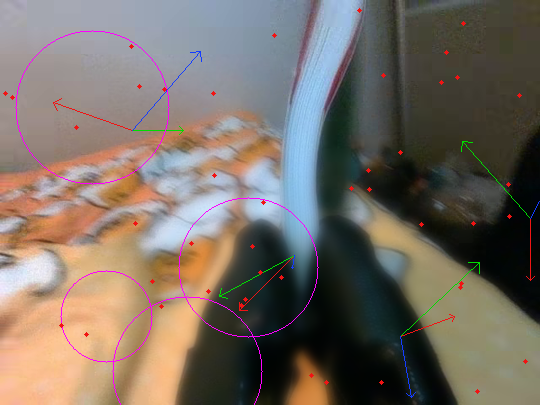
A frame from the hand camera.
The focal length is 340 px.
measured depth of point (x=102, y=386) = 28.5 centimetres
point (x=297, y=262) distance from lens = 8.1 centimetres
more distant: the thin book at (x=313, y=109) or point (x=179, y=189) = point (x=179, y=189)
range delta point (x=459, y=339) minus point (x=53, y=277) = -12.8 centimetres
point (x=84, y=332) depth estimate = 32.8 centimetres
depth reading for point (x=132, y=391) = 29.5 centimetres
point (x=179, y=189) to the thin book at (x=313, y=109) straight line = 64.7 centimetres
